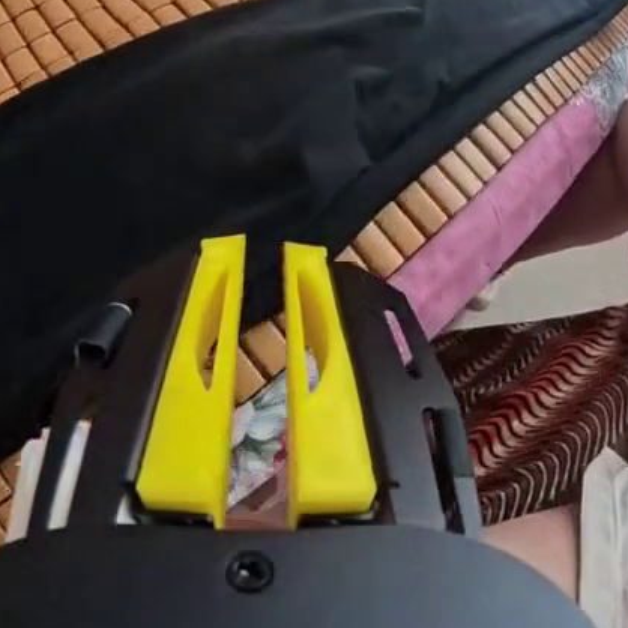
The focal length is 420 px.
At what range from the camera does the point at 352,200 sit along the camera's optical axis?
288 mm

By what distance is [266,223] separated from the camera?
0.27m

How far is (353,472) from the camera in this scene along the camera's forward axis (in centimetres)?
7.1

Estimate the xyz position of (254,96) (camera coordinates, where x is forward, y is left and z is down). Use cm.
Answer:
(27.6, 4.1, -15.7)

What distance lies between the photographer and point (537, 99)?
0.37m

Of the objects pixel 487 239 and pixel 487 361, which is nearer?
pixel 487 239

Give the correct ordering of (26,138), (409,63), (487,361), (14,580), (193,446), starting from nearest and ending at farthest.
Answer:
(14,580)
(193,446)
(26,138)
(409,63)
(487,361)

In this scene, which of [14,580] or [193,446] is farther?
[193,446]

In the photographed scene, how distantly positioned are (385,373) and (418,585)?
42mm

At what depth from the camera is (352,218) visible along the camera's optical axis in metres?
0.29

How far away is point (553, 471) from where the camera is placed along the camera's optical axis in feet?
1.12

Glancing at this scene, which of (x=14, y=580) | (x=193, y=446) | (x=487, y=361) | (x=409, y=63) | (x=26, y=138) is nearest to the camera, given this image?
(x=14, y=580)

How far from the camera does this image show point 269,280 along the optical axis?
267mm

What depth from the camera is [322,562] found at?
0.178 feet

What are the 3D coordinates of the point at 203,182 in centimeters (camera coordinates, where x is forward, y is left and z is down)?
(26.3, 7.3, -8.6)

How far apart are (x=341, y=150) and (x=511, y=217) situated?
179mm

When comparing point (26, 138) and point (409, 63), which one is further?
point (409, 63)

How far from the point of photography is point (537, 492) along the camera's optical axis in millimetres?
335

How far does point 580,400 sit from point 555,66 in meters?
0.37

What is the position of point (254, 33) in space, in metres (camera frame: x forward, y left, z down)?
(0.290, 0.045, -0.227)

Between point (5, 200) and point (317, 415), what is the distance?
0.893 feet

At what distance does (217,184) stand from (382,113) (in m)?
0.14

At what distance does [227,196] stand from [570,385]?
398mm
